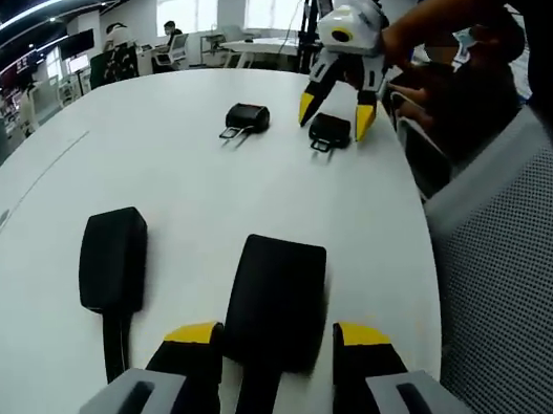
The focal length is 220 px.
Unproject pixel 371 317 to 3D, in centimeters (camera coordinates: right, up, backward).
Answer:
(6.4, -7.3, -12.5)

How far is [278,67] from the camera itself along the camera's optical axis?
208.8 centimetres

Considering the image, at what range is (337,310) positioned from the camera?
129 millimetres

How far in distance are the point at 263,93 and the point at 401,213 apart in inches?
13.38

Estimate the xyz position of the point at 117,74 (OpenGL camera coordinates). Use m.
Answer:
(-1.921, 1.640, -1.812)

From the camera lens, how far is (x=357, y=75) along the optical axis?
282 millimetres

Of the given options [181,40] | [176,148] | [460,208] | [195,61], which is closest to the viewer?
[460,208]

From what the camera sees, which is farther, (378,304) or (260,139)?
(260,139)

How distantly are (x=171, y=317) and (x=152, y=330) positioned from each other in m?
0.017

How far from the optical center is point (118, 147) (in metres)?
0.257

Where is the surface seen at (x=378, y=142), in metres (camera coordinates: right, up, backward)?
(0.148, 0.096, -0.290)

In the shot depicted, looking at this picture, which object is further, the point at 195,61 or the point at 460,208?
the point at 195,61

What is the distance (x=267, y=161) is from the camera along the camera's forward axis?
234 millimetres

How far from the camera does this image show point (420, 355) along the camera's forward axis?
0.336 ft

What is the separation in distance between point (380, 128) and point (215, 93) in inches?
12.61

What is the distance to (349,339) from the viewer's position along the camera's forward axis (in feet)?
0.274

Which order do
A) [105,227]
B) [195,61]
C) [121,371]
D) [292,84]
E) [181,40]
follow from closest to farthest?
[121,371] < [105,227] < [292,84] < [181,40] < [195,61]

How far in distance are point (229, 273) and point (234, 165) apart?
12.2 centimetres

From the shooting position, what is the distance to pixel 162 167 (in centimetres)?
22.3

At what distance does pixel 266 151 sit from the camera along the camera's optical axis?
0.813 ft

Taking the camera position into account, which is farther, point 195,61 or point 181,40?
point 195,61

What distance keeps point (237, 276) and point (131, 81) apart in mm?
886

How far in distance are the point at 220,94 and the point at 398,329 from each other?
1.487 feet
